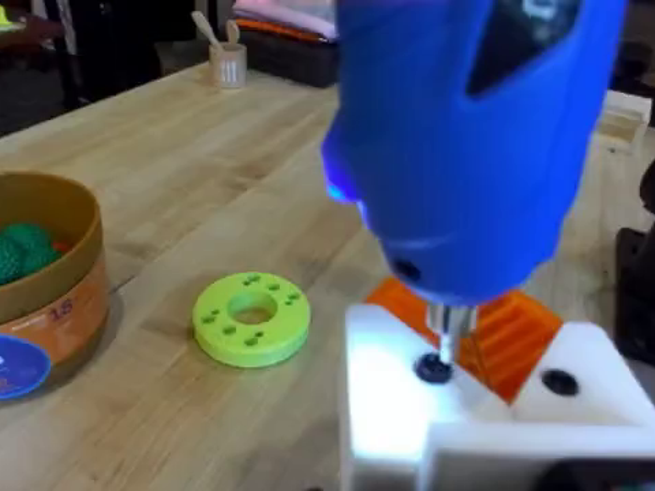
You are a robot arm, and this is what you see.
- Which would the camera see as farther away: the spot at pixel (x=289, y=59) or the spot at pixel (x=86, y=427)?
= spot at pixel (x=289, y=59)
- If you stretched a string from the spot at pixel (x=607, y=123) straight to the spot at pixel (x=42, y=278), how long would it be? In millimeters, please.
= 806
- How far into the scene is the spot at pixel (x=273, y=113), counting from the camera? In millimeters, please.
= 746
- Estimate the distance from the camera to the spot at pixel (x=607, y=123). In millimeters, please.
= 780
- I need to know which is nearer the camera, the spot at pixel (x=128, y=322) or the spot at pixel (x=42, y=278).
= spot at pixel (x=42, y=278)
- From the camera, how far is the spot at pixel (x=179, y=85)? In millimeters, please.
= 812
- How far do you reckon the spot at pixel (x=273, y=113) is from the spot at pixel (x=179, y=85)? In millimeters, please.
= 186
